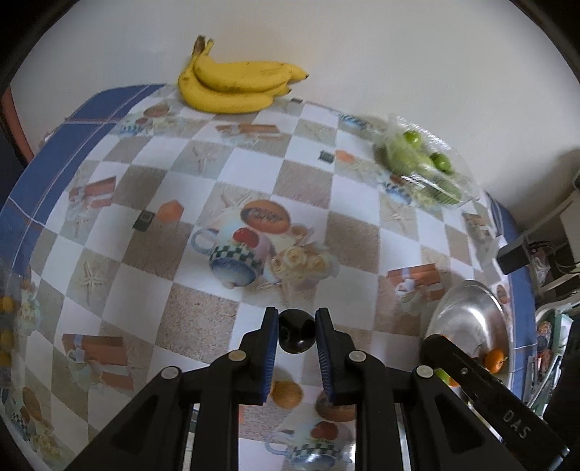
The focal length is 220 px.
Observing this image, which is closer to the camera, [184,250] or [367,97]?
[184,250]

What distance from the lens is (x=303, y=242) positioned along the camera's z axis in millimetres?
228

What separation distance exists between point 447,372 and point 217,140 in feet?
1.15

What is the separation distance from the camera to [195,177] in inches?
9.10

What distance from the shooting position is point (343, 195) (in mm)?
263

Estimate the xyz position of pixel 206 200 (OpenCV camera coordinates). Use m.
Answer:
(-0.094, -0.059, 0.223)

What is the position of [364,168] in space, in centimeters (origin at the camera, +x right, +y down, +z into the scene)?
(10.4, -12.6, 29.7)

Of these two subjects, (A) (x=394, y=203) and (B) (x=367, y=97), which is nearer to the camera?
(A) (x=394, y=203)

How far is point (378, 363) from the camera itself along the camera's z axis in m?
0.07

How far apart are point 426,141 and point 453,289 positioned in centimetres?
28.6

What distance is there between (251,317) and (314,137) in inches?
10.63

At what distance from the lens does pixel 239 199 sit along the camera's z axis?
23.2cm

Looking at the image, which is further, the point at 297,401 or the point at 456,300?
the point at 456,300

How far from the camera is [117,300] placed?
0.532 ft

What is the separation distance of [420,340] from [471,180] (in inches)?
12.08

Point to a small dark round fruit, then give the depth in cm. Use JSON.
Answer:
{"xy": [296, 336], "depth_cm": 12.0}

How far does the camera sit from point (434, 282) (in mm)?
247

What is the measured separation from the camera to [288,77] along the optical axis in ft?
0.90
